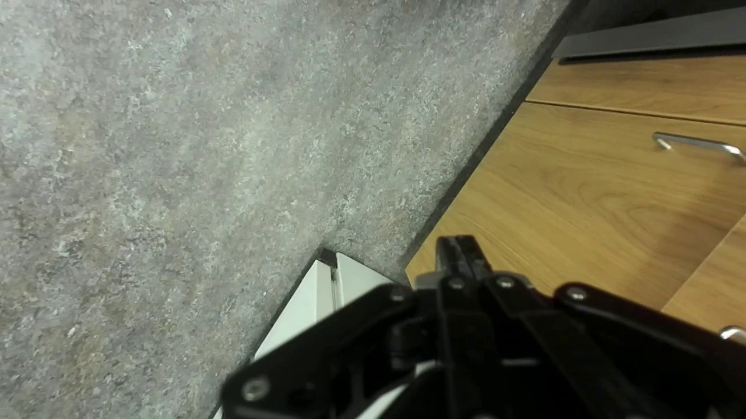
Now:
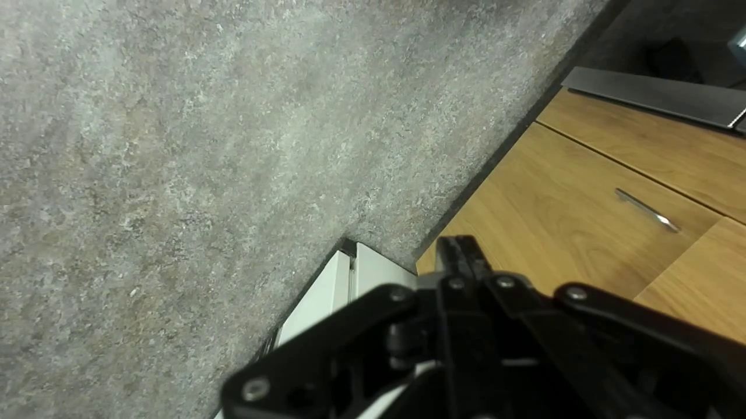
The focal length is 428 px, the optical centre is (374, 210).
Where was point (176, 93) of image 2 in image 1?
[119, 90]
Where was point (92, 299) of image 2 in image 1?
[19, 345]
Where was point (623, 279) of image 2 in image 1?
[688, 232]
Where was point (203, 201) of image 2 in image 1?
[154, 216]
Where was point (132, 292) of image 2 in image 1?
[69, 331]
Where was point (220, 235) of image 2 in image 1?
[176, 255]
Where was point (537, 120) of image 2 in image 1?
[527, 100]
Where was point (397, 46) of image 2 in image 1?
[370, 29]
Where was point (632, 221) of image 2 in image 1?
[681, 167]
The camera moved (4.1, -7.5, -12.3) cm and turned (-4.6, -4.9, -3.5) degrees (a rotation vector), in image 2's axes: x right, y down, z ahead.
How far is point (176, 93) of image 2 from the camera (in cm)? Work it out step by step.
Same point in image 1: (119, 90)
Lens distortion: small
With the camera's turn undone = (119, 90) rotated by (4.6, 4.9, 3.5) degrees = (169, 44)
Parallax in y = 44 - 93 = -49 px
Pixels from centre = 44 - 210 = -166 px
Depth = (focal length * move down - pixels from centre * move ahead) / parallax = (428 * (-7.5) - (-166) * (-12.3)) / (-49) = (-3210 - 2041.8) / (-49) = -5251.8 / (-49) = 107.2 cm
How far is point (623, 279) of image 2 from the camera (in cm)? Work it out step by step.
Same point in image 1: (688, 232)
Lens distortion: small
With the camera's turn undone = (688, 232) rotated by (4.6, 4.9, 3.5) degrees = (746, 220)
Parallax in x = 746 - 623 = 123 px
Pixels from centre = 746 - 374 = 372 px
Depth = (focal length * move right - pixels from centre * move ahead) / parallax = (428 * 4.1 - 372 * (-12.3)) / 123 = (1754.8 - (-4575.6)) / 123 = 6330.4 / 123 = 51.5 cm
